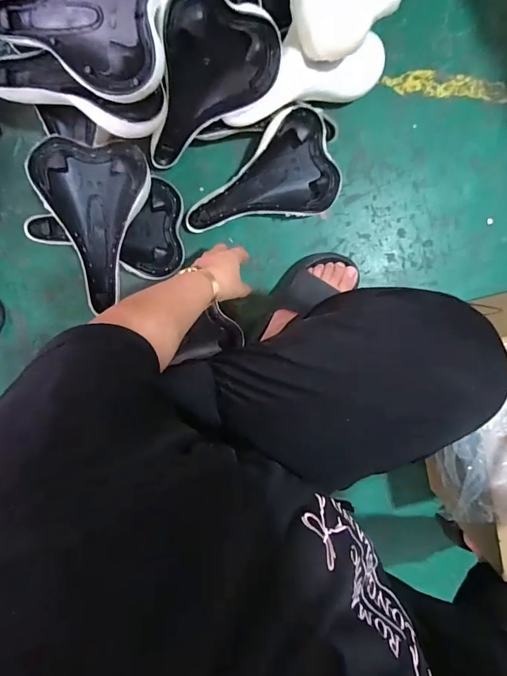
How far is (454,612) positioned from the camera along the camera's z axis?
50.2 centimetres

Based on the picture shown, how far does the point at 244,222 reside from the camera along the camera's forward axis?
2.264 feet

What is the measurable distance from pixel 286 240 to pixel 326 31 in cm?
30.1

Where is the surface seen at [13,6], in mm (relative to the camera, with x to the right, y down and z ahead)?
(-296, -409, 481)

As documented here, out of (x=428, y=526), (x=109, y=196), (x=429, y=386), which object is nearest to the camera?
(x=429, y=386)

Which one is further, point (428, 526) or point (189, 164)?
point (428, 526)

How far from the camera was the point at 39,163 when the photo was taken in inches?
21.36

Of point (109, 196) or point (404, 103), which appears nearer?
point (109, 196)

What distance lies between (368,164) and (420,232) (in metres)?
0.154

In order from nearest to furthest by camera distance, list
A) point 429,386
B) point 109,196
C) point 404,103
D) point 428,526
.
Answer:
point 429,386, point 109,196, point 404,103, point 428,526

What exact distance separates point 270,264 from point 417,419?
44.6 centimetres

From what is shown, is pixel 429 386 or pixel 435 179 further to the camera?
pixel 435 179

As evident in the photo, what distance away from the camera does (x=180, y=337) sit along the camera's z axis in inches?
16.42

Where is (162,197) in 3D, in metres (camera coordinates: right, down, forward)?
(-0.152, -0.236, 0.654)

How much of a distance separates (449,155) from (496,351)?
1.669 ft

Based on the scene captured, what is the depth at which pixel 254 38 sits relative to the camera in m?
0.491

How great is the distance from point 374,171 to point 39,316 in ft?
2.170

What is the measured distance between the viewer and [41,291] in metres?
0.715

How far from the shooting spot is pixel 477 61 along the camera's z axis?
0.646 m

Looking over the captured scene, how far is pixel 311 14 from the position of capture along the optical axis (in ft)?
1.688

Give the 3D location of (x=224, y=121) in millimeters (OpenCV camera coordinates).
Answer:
(-44, -325, 584)

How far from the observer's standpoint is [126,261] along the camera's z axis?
0.648 metres

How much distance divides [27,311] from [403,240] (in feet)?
2.304
